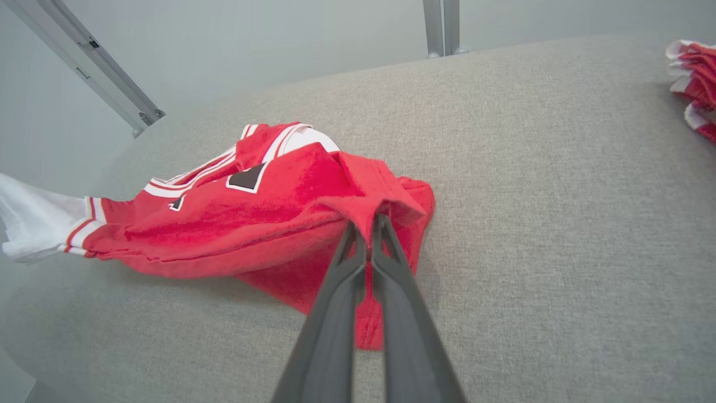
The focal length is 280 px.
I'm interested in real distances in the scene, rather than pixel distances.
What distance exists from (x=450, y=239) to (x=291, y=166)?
135mm

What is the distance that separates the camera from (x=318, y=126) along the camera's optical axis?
0.352 m

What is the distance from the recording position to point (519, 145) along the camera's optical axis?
0.248 m

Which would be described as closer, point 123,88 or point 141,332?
point 141,332

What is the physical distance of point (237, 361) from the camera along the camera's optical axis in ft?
0.716

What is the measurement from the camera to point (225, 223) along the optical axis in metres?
0.225

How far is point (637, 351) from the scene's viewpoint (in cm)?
14.9

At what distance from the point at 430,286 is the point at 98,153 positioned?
1.027 metres

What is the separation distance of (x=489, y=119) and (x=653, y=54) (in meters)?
0.203

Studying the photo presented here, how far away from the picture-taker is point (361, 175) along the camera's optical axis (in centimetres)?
19.6

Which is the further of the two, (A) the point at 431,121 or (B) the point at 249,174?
(A) the point at 431,121

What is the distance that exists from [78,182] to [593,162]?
3.573 ft

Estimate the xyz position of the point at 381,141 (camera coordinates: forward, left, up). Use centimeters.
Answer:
(30.0, -2.6, 6.4)

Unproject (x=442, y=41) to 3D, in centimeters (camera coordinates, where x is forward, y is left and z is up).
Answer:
(64.7, -20.2, 37.8)

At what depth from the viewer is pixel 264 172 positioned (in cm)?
21.4

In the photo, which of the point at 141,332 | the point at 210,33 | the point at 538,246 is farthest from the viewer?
the point at 210,33

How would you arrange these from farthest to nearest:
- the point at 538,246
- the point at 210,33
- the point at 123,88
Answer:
the point at 123,88 > the point at 210,33 > the point at 538,246

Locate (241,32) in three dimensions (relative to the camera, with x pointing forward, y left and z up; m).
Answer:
(0.714, 0.305, 0.444)

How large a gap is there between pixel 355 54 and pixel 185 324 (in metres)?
0.688

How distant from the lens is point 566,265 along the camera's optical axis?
18.3 cm

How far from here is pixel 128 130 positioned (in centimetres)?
87.7

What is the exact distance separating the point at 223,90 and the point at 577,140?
37.14 inches

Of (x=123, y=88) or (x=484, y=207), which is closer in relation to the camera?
(x=484, y=207)
